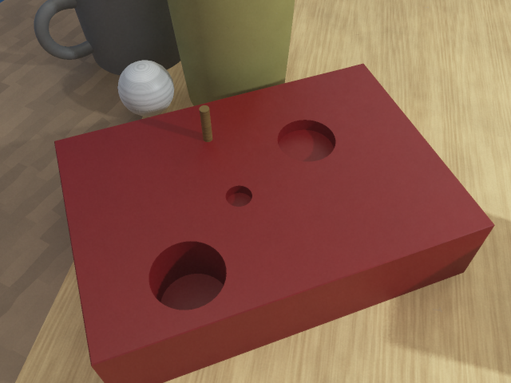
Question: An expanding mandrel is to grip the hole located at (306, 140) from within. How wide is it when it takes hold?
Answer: 3 cm

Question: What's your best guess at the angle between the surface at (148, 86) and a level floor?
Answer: 48 deg

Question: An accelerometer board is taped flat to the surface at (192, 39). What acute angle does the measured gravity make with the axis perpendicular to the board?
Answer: 87 deg

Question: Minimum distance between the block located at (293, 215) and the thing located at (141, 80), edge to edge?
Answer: 4 cm

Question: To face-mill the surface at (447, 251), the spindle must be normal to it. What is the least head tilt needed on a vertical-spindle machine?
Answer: 90 deg

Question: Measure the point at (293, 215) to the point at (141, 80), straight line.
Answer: 16 cm

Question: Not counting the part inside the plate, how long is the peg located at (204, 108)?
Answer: 2 cm

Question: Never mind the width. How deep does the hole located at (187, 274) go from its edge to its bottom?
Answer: 3 cm

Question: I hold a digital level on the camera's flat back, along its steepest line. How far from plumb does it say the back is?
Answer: 52 deg

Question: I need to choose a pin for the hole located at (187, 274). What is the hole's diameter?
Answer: 4 cm

